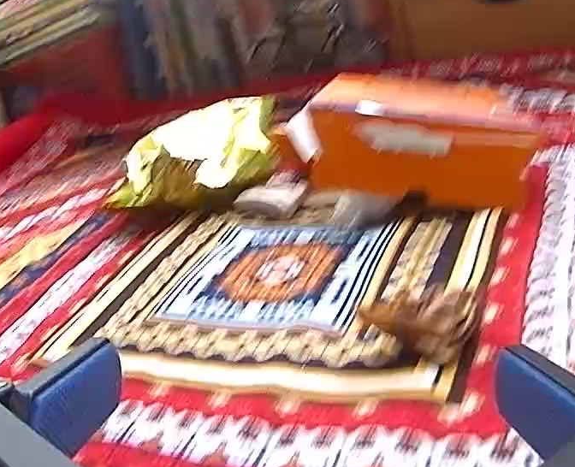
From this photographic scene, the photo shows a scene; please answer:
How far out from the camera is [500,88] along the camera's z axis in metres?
0.538

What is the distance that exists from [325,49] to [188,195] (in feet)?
1.183

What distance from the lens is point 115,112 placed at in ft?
2.684

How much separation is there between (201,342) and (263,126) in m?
0.230

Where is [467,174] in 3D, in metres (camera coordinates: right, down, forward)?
(0.101, -0.033, 0.348)

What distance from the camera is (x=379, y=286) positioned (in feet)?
1.005

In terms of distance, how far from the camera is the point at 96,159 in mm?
702

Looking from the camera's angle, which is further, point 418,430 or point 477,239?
point 477,239

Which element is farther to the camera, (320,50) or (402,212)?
(320,50)

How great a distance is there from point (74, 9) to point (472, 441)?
2.574ft

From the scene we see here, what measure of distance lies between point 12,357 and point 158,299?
94mm

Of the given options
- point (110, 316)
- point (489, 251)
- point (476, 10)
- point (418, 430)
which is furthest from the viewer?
point (476, 10)

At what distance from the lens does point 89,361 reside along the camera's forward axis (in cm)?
11.8

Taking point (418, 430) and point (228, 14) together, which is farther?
point (228, 14)

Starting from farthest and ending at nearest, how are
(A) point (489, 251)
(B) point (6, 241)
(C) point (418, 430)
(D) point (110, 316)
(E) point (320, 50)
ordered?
1. (E) point (320, 50)
2. (B) point (6, 241)
3. (D) point (110, 316)
4. (A) point (489, 251)
5. (C) point (418, 430)

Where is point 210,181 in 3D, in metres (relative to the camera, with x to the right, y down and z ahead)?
(-0.053, -0.036, 0.442)

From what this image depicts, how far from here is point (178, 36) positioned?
2.644 feet

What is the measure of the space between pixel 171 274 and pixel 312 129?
120 millimetres

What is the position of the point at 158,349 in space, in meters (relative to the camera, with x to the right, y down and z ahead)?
(-0.064, 0.058, 0.310)

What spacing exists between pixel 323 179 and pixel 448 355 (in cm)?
15.4

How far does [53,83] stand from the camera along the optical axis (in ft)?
2.806

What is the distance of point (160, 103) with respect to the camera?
0.819 m

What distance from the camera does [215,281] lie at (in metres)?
0.358
